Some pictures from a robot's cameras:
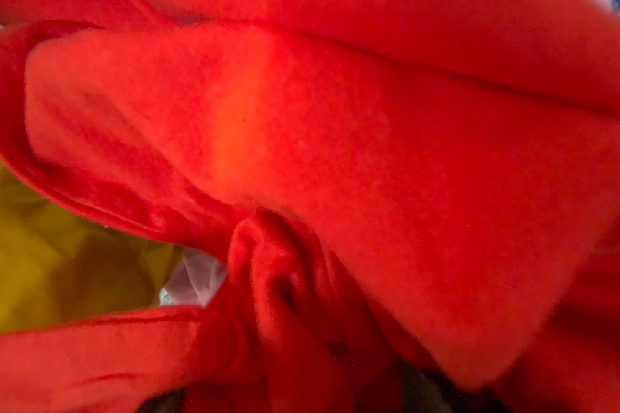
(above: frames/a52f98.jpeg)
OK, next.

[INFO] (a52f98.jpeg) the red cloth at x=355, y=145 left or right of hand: Right
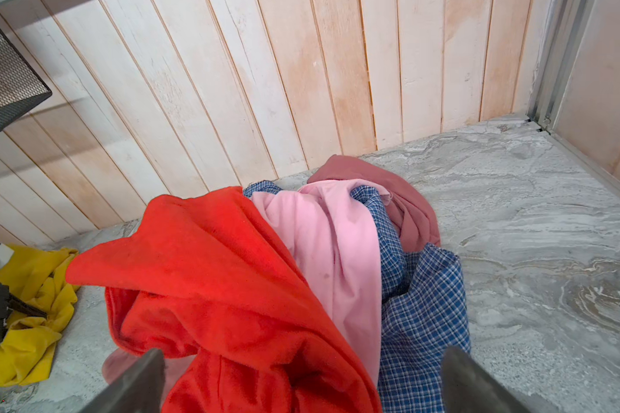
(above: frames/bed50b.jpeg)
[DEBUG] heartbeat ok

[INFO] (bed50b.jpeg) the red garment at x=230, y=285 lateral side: Left
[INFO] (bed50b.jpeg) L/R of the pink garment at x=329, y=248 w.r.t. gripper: Right
